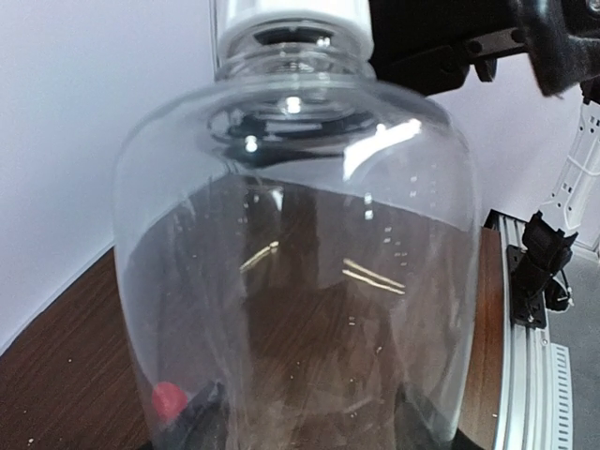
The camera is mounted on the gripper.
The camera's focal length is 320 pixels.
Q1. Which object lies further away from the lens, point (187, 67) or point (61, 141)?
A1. point (187, 67)

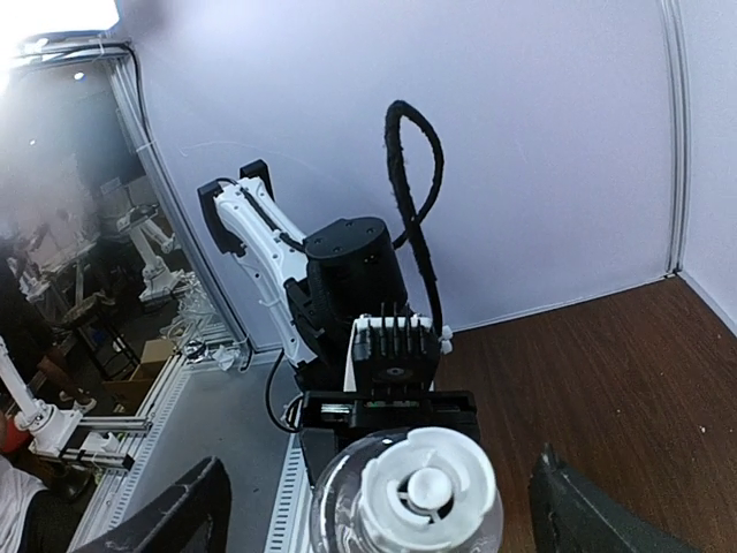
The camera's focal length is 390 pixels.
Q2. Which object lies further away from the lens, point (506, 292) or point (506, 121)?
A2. point (506, 292)

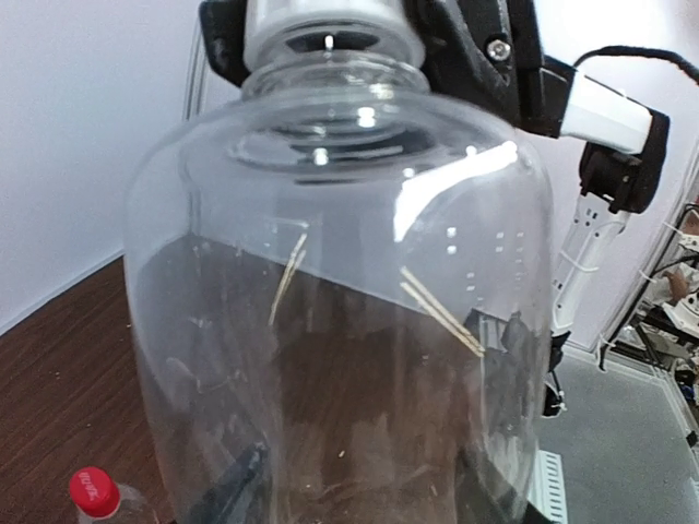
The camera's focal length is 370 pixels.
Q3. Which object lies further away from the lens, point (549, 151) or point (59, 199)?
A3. point (549, 151)

